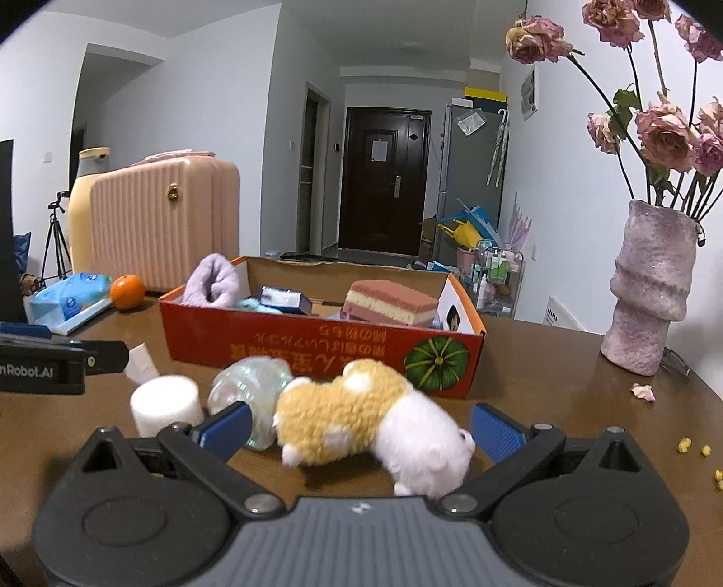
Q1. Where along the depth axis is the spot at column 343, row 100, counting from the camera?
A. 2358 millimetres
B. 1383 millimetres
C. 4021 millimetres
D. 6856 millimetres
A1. C

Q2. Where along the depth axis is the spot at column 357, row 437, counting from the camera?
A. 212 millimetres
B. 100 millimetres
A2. A

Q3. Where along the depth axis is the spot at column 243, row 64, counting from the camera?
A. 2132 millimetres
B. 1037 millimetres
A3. A

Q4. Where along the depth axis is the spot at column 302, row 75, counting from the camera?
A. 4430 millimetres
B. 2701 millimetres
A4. B

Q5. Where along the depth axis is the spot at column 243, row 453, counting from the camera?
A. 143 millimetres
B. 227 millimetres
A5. B

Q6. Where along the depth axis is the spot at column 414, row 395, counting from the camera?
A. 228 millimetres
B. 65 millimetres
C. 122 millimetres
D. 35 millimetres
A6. A

